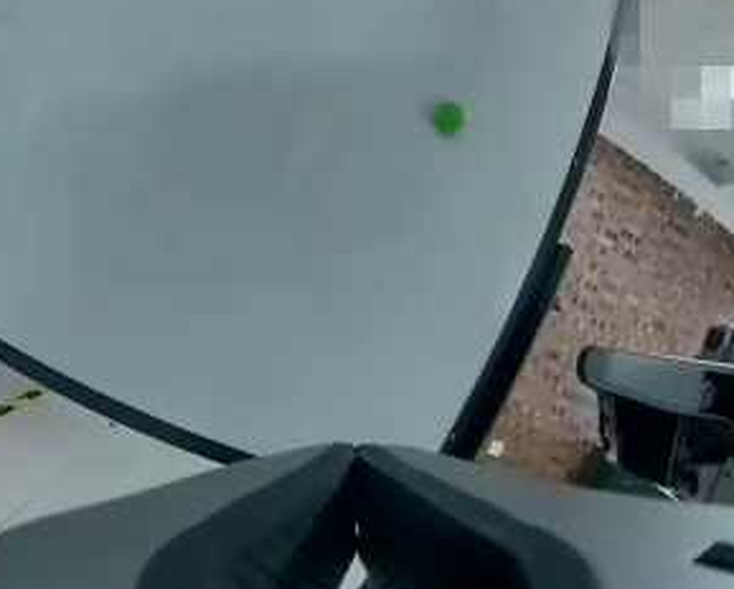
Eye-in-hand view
Compute the depth of the spot at [587, 463] in camera coordinates. Answer in a sentence.
The distance between the camera and the spot at [587, 463] comes out to 257.2 centimeters.
How far into the scene is the spot at [82, 460], counting from the camera? Tell me briefly.
The spot at [82, 460] sits 123.5 centimeters from the camera.
In the actual world, the spot at [311, 300] is how far from the spot at [509, 102]? Answer in a sentence.
The distance separating the spot at [311, 300] and the spot at [509, 102] is roughly 29.0 centimeters.
